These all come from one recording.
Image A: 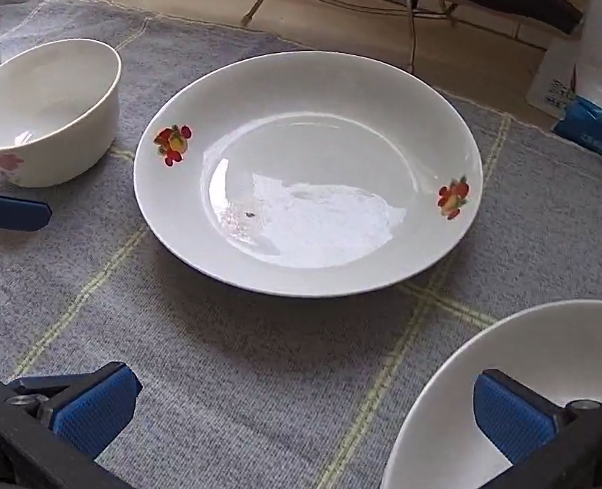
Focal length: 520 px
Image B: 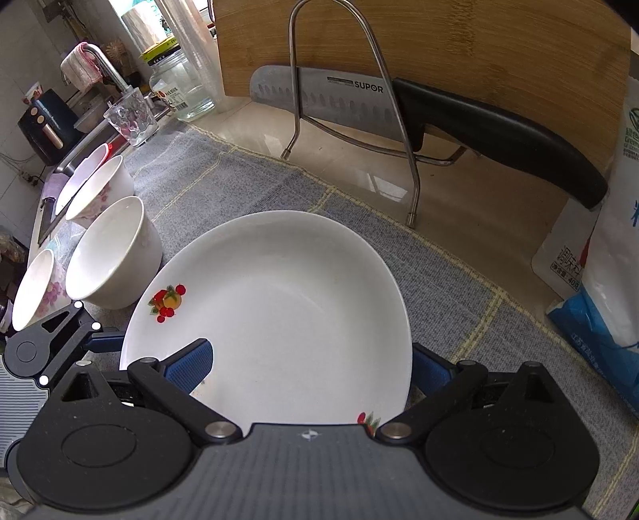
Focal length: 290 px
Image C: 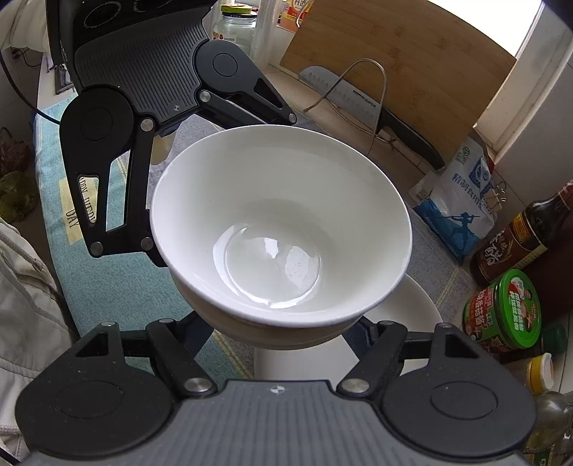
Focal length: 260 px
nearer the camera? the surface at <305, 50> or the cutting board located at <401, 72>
Looks like the cutting board located at <401, 72>.

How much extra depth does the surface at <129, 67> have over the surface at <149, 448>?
Just about 7.0 cm.

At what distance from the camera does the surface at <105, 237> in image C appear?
It's 11.4 cm away.

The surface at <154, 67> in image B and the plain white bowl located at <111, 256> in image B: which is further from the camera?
The surface at <154, 67> in image B is further away.

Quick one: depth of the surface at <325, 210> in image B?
Around 22.4 cm.

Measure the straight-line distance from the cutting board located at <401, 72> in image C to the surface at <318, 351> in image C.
~40.8 cm

